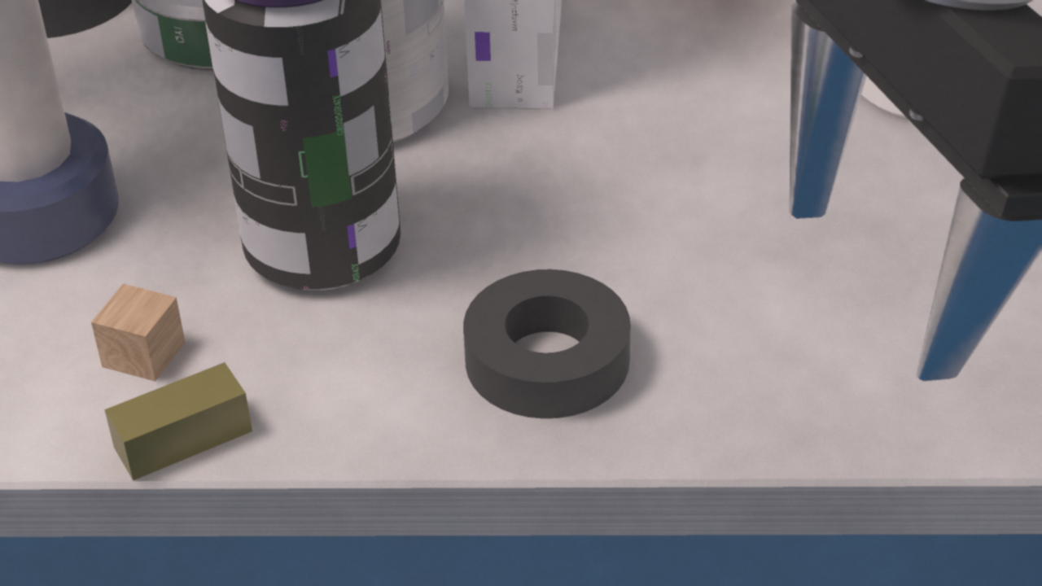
How far does the cube at (138, 332) lie from the point of view of this shot?
1. 67.1 cm
2. 22.1 cm
3. 46.3 cm
4. 32.0 cm
Answer: 1
How long is the block at (178, 421) from one end to the other?
1. 5.0 cm
2. 1.5 cm
3. 3.4 cm
4. 2.2 cm
Answer: 1
need width of the cube at (138, 332)
1. 2.2 cm
2. 6.2 cm
3. 1.3 cm
4. 3.7 cm
Answer: 4
Tell me if the block at (178, 421) would slide into a 4 cm opening without touching the sides.
1. Yes
2. No
Answer: 1
